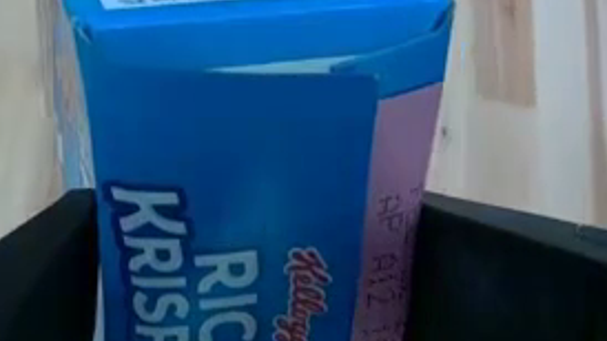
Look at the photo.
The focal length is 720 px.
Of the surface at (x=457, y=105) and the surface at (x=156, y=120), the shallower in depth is the surface at (x=156, y=120).
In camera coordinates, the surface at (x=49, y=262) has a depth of 7.6 centimeters.
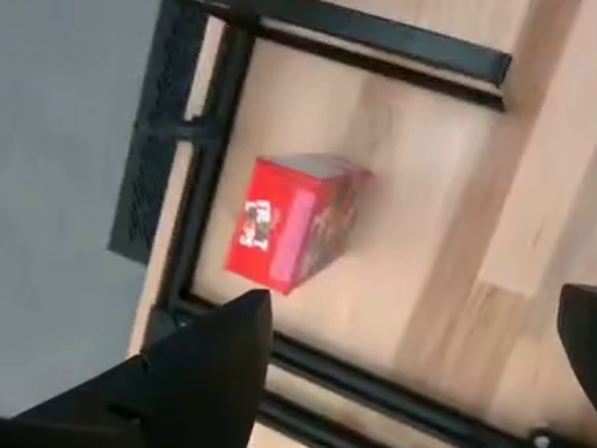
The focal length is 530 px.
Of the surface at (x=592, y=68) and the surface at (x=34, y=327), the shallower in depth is the surface at (x=592, y=68).
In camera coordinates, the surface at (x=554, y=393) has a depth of 37.5 centimeters.
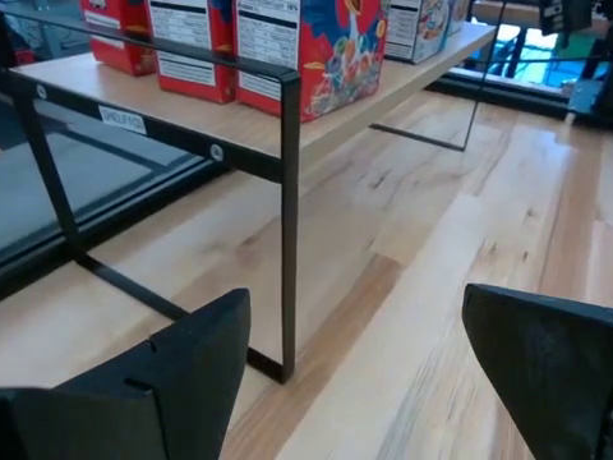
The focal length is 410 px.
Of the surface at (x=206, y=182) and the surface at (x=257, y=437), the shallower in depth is the surface at (x=257, y=437).
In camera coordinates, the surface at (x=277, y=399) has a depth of 24.3 centimeters.
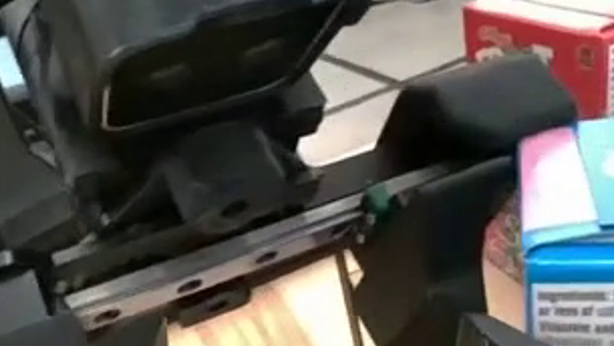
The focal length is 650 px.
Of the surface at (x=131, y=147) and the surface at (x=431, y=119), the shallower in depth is the surface at (x=131, y=147).
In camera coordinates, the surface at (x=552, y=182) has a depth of 13.8 centimeters.
